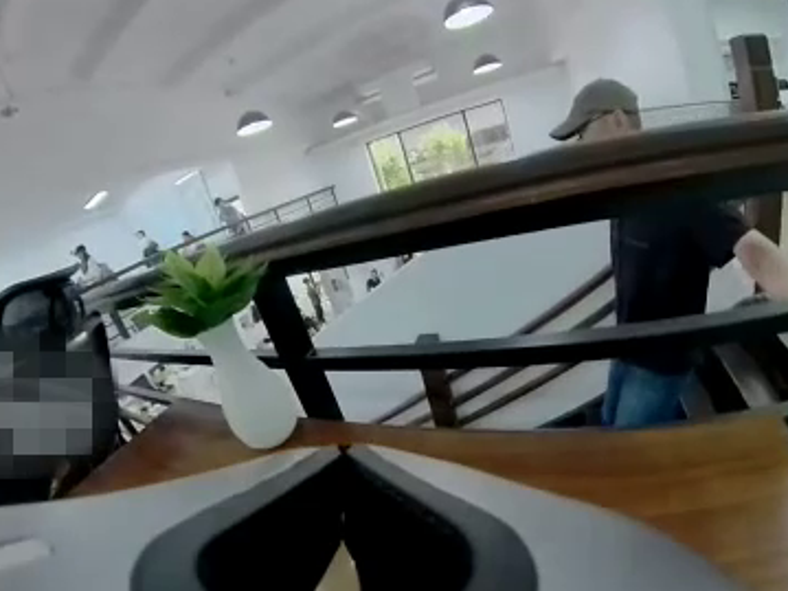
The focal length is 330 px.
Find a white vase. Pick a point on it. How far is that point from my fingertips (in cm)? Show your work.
Where the fingertips would meet: pixel (326, 440), depth ≈ 10.7 cm
White vase: pixel (255, 396), depth ≈ 45.1 cm
Ahead = object depth - fingertip depth = 45.1 - 10.7 = 34.4 cm
Right of the fingertips ≈ -12.3 cm
Down from the fingertips ≈ 10.8 cm
Straight-line distance = sqrt(ahead^2 + right^2 + down^2) = sqrt(34.4^2 + (-12.3)^2 + 10.8^2) = 38.1 cm
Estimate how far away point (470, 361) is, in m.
0.438
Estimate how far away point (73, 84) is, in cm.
335.9
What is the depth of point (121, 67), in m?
3.533
